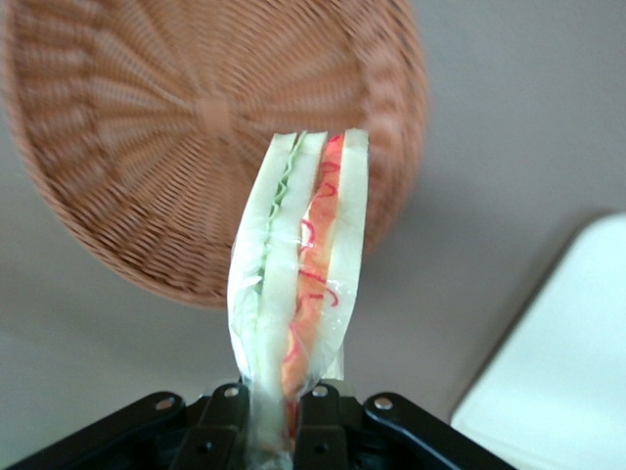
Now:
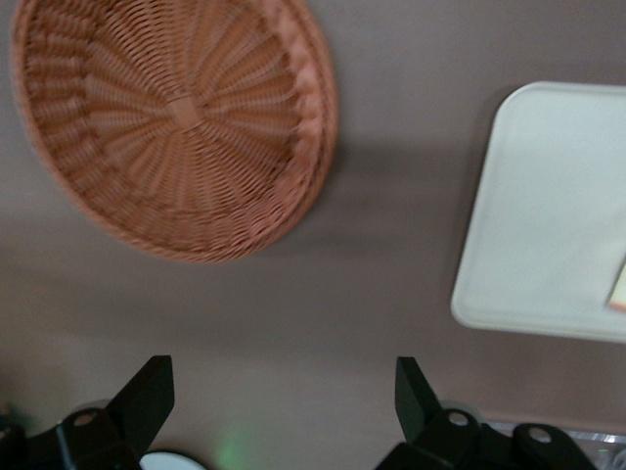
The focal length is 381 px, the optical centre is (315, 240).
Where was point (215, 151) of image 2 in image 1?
[238, 173]
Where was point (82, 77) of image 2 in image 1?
[97, 30]
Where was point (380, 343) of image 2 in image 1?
hidden
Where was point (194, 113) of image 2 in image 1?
[226, 120]
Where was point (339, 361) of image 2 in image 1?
hidden
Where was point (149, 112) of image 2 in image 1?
[170, 100]
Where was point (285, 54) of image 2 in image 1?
[365, 88]
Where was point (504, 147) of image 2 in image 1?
[571, 274]
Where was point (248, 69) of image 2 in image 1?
[312, 91]
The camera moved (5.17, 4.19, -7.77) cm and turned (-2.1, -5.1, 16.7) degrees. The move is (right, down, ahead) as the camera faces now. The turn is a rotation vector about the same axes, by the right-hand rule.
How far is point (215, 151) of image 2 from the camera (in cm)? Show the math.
In image 1: (238, 173)
Lens distortion: small
Corrected for the turn = (238, 173) rotated by (2.1, 5.1, -16.7) degrees = (254, 180)
Disparity in x = 254 - 215 = 39 px
Pixels from centre = 254 - 315 = -61 px
Depth = (focal length * move right - pixels from centre * move ahead) / disparity = (381 * 5.17 - (-61) * (-7.77)) / 39 = (1969.77 - 473.97) / 39 = 1495.8 / 39 = 38.4 cm
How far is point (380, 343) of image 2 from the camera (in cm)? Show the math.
In image 1: hidden, so can't triangulate
Depth ≈ 48.2 cm
